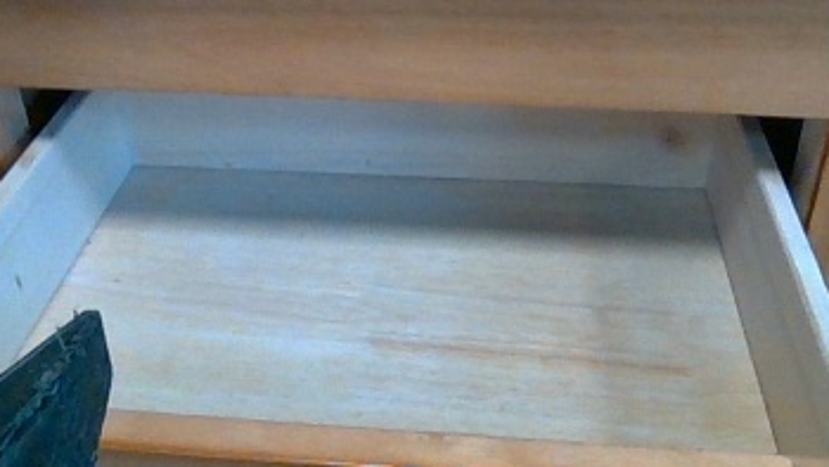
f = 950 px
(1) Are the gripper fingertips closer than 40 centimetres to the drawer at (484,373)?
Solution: yes
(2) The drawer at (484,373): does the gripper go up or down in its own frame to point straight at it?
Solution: down
